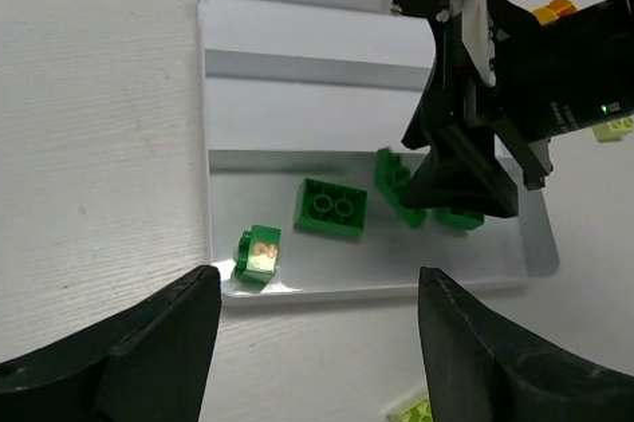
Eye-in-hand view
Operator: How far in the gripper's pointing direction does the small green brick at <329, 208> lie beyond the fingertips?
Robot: Close to 16.0 cm.
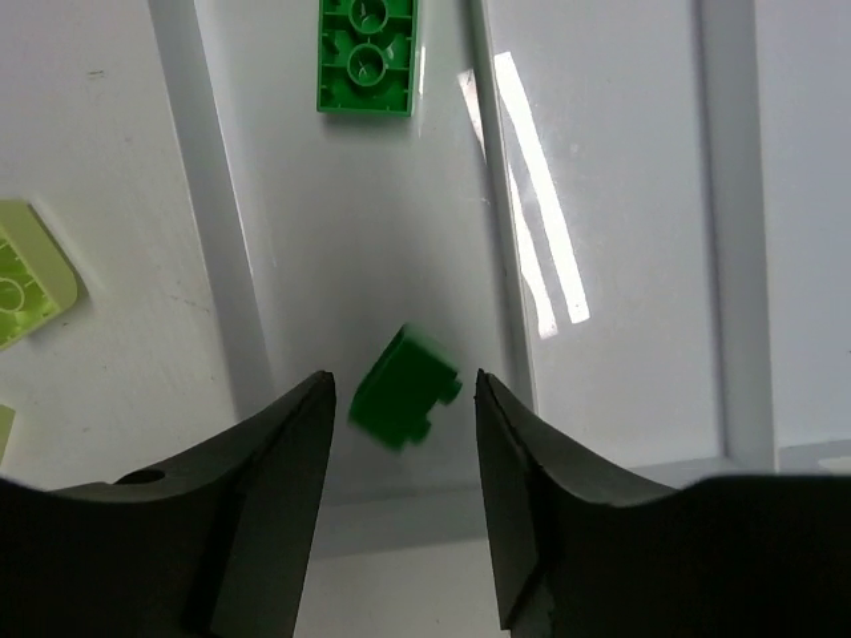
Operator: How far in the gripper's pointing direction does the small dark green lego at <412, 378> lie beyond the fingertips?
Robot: Close to 1.9 cm.
